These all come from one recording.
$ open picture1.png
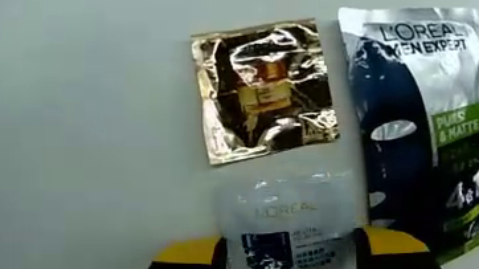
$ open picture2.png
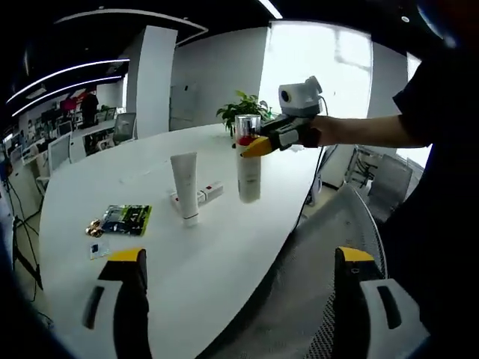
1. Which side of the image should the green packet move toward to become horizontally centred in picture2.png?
right
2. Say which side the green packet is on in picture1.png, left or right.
right
